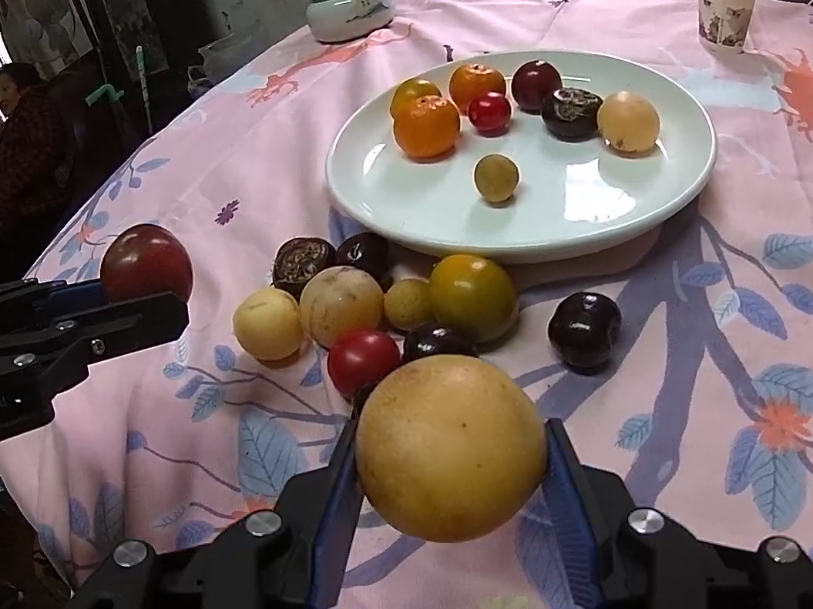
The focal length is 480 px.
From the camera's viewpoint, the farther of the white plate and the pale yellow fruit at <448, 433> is the white plate.
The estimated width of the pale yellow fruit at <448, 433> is 1.7 in.
